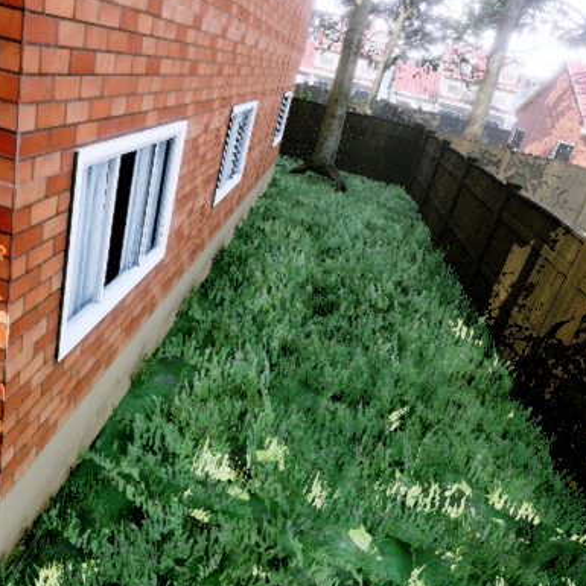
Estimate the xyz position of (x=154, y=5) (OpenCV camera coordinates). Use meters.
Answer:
(-0.90, -1.88, 2.90)

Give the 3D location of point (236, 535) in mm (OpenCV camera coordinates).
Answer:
(-468, 1863, 4029)

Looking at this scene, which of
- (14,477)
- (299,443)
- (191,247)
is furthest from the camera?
(191,247)

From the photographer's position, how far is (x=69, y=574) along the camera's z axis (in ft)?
10.8

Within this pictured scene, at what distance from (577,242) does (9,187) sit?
6.69m

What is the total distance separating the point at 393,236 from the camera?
40.7 feet

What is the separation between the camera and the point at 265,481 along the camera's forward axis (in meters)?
4.69

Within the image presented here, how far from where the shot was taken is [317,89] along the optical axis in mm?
36623

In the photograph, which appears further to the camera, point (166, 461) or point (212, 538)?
point (166, 461)

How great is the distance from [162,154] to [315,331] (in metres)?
3.36

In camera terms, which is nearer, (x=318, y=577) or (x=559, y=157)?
(x=318, y=577)

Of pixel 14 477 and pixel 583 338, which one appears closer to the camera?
pixel 14 477

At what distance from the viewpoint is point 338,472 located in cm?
480

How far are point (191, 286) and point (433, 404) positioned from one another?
11.5 feet

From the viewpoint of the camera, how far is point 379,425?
5.76 m

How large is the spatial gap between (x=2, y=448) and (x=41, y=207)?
143cm

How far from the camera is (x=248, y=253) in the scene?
29.3ft

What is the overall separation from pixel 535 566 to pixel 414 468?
3.88ft

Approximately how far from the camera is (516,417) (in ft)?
21.6

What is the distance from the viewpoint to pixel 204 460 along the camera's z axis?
4449 mm

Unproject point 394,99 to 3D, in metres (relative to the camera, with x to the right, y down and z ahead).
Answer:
(12.09, -23.52, 58.06)

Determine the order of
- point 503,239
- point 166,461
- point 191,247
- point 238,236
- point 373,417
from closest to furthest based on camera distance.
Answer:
point 166,461 < point 373,417 < point 191,247 < point 503,239 < point 238,236

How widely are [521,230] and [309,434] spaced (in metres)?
5.26
